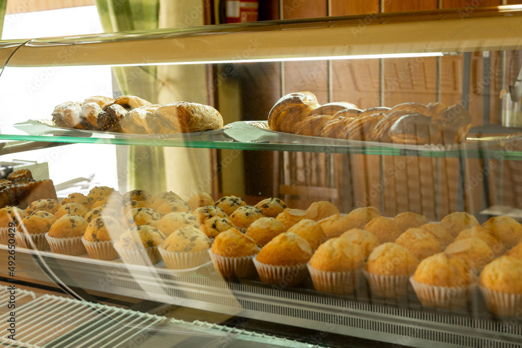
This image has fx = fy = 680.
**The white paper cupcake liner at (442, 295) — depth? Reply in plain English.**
I'd say 79.1 centimeters.

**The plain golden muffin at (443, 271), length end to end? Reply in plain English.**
I'd put the plain golden muffin at (443, 271) at 6.7 centimeters.

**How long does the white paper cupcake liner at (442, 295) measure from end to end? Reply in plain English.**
Maybe 6.3 centimeters.

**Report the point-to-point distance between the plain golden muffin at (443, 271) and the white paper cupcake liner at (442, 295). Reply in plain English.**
roughly 2.7 centimeters

